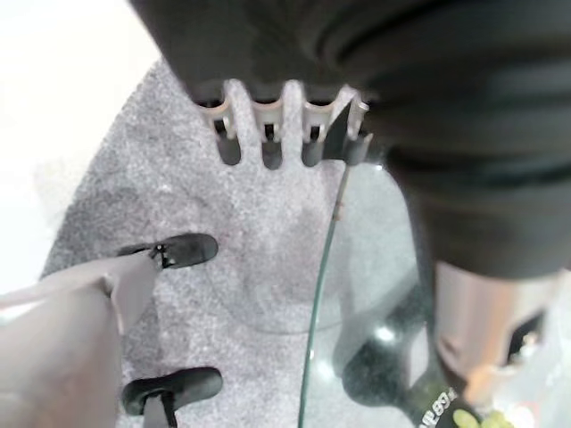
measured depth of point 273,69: 7.4 cm
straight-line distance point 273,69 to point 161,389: 66.0 cm
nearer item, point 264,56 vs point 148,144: point 264,56
